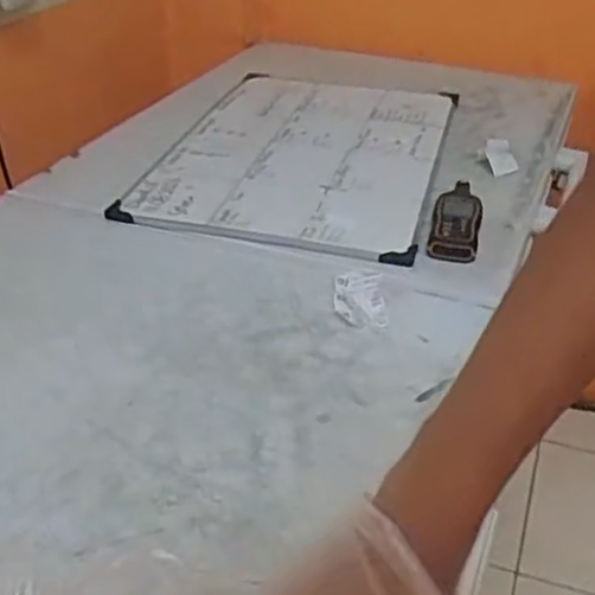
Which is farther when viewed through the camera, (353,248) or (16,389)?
(353,248)

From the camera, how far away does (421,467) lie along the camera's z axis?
35.8 centimetres

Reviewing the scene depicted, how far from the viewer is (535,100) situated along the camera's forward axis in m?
1.42

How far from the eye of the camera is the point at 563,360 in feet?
1.24

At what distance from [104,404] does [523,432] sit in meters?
0.45

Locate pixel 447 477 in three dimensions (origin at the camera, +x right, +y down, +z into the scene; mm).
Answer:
(66, 79, 357)

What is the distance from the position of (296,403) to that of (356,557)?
1.376 feet

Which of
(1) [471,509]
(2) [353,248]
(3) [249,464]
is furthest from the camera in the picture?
(2) [353,248]

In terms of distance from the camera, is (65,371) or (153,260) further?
(153,260)

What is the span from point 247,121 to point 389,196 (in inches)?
11.84

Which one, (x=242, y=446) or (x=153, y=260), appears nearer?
(x=242, y=446)

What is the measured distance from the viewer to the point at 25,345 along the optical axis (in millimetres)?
808

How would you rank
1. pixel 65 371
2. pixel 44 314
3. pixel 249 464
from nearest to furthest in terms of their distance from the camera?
pixel 249 464 → pixel 65 371 → pixel 44 314

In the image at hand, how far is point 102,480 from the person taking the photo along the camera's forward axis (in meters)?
0.66

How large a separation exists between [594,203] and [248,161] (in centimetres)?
76.7

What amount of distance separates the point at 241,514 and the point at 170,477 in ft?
0.22

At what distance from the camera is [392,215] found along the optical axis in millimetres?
1062

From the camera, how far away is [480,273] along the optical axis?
95.6cm

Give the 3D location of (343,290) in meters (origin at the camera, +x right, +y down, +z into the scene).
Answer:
(0.051, -0.007, 0.896)

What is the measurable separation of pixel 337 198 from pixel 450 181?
6.84 inches

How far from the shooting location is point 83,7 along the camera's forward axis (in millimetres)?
1261

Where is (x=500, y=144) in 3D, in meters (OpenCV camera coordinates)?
(0.313, -0.237, 1.230)

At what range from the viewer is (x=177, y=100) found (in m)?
1.43
